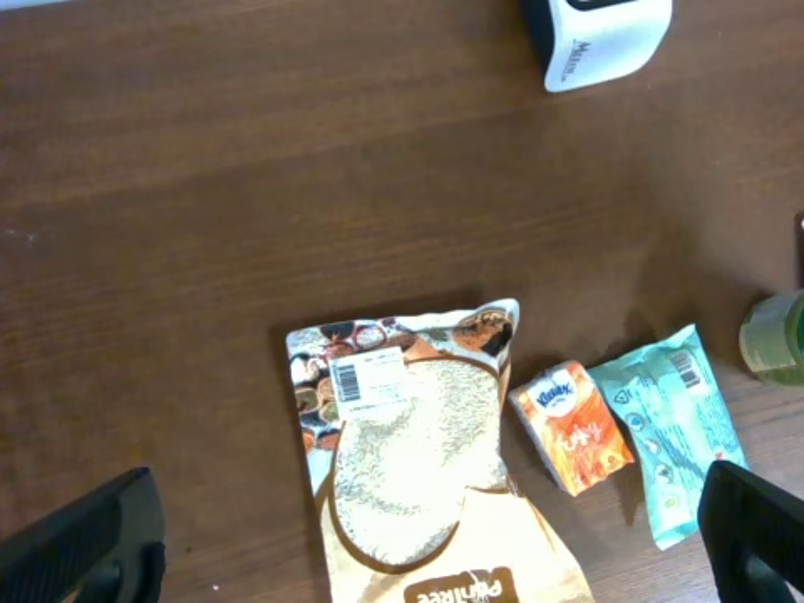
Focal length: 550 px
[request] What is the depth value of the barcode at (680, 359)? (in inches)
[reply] Around 14.2 inches.
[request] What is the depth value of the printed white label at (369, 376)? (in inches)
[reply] Around 14.1 inches.
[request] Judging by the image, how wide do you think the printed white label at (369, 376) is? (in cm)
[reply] Around 4.8 centimeters.
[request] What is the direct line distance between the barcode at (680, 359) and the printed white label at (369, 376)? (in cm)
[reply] Around 20.7 centimeters.
